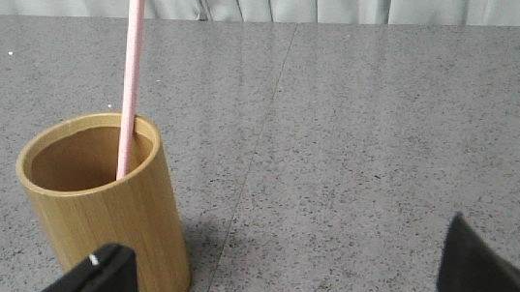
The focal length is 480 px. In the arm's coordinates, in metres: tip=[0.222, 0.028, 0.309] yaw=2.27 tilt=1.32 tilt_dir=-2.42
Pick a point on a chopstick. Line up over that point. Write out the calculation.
Chopstick: pixel (130, 68)
Going straight down, the gripper lands: below the image
Gap right in the image ≈ -0.100 m
Gap up in the image ≈ 0.199 m
Image right, in the arm's axes = (cos(yaw), sin(yaw)) = (cos(2.27), sin(2.27)) = (-0.644, 0.765)
Image up, in the arm's axes = (-sin(yaw), cos(yaw)) = (-0.765, -0.644)
Move = gap right × image right + gap up × image up = -0.100 × (-0.644, 0.765) + 0.199 × (-0.765, -0.644) = (-0.088, -0.205) m
Target = tip + move = (0.222, 0.028) + (-0.088, -0.205) = (0.134, -0.177) m
Length of the move = √((-0.088)² + (-0.205)²) = 0.223 m
Already lined up (within 0.02 m)? 0.223 ≥ 0.02, so no
